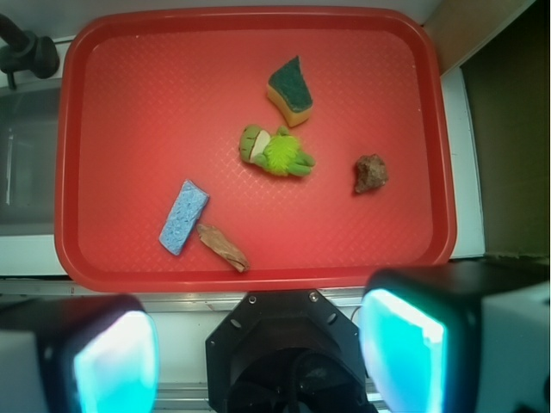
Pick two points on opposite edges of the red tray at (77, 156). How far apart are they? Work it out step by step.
True span ≈ 41.4 cm
Opposite edges: (58, 152), (448, 145)
Span in pixels = √((448 - 58)² + (152 - 145)²) = 390 px
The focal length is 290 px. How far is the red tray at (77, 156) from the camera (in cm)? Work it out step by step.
Depth = focal length × true span / span in pixels = 290 × 41.4 / 390 = 30.8 cm
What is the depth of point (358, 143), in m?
0.303
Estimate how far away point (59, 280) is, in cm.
29.6
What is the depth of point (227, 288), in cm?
28.2
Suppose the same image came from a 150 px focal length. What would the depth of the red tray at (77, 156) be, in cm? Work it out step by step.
Depth = focal length × true span / span in pixels = 150 × 41.4 / 390 = 15.9 cm
